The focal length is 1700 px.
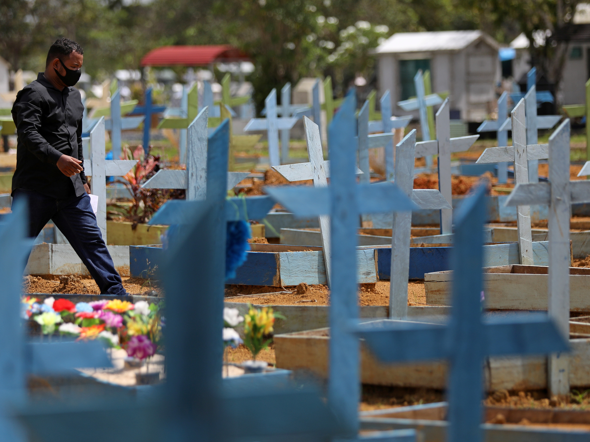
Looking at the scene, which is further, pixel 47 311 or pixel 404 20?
pixel 404 20

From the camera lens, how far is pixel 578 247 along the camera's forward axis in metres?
14.4

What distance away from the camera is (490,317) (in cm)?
979

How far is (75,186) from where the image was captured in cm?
1117

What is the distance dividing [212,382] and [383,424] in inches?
110

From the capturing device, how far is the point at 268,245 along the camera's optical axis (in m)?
14.1

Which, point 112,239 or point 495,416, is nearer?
point 495,416

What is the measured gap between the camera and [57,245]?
46.6 feet

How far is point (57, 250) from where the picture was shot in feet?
46.5

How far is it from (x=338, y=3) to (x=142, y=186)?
66.9 meters

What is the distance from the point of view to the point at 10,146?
41.0 meters

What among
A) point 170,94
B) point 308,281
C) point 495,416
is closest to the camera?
point 495,416

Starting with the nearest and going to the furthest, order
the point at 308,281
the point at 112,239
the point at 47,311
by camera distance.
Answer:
the point at 47,311, the point at 308,281, the point at 112,239

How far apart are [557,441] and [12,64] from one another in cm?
7510

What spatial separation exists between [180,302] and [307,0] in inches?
2191

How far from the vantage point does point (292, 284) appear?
1263 centimetres

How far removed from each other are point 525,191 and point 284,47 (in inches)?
2113

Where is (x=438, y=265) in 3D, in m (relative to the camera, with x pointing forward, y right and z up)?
(13.06, 1.10, -0.34)

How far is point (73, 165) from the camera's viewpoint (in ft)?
35.0

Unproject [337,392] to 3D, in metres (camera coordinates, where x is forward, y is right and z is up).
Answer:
(5.78, 0.14, -0.58)

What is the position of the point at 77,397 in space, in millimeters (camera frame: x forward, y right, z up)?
(7449, -955, -775)

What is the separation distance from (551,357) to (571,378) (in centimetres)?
21

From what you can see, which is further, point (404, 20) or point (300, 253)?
point (404, 20)
